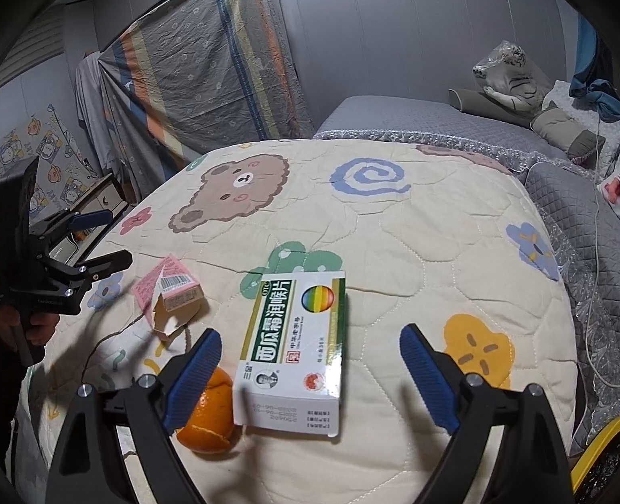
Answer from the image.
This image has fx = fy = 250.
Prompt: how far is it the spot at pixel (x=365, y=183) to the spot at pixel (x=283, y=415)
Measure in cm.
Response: approximately 27.9 centimetres

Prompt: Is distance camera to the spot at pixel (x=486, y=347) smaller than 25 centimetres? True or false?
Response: true

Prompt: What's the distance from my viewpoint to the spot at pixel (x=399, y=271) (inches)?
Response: approximately 7.8 inches

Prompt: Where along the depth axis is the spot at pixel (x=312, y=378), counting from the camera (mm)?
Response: approximately 126 millimetres

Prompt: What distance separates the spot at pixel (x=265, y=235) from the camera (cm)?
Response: approximately 27.2 centimetres

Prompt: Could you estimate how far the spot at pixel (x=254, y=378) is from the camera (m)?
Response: approximately 0.131 metres

